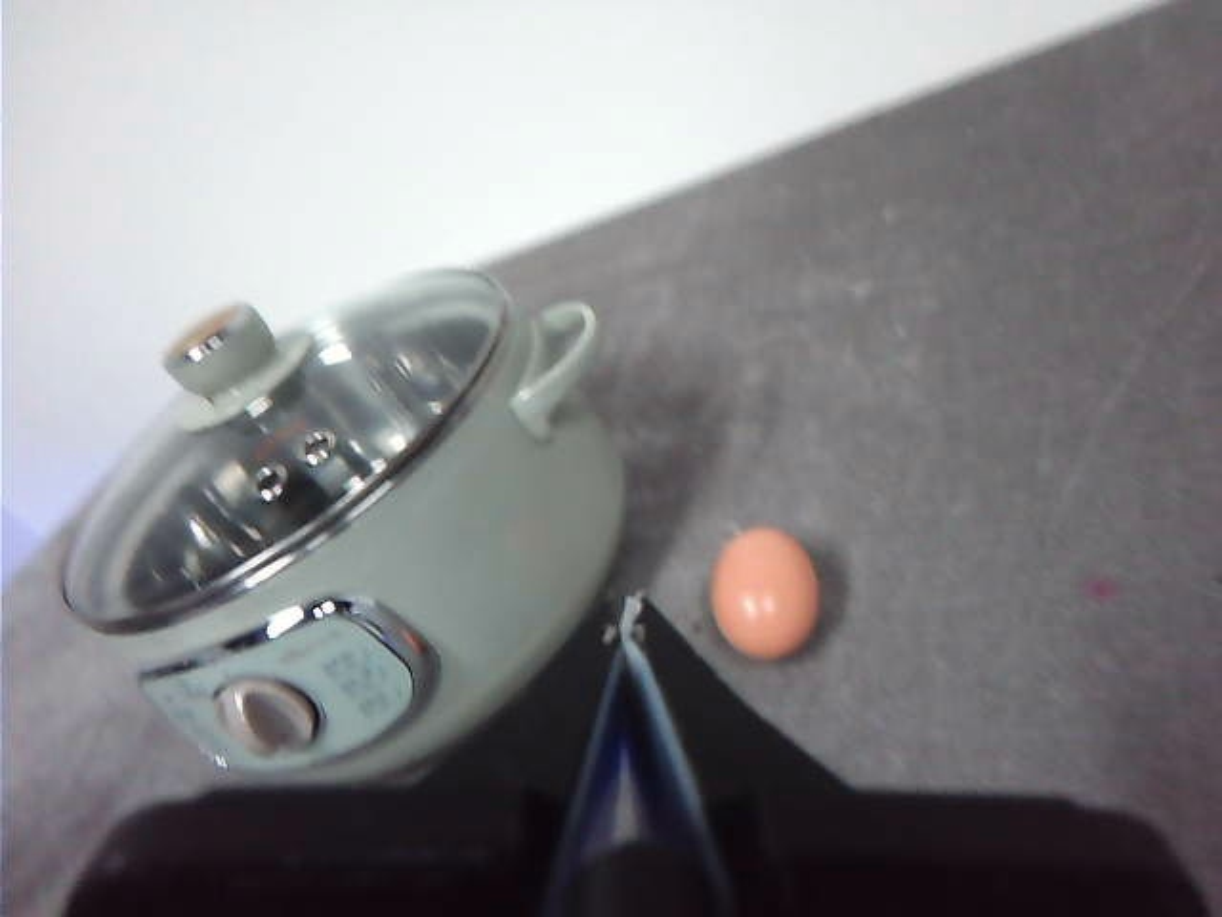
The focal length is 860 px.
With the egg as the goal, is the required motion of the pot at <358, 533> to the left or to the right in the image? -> Right
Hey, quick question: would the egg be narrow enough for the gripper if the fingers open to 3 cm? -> No
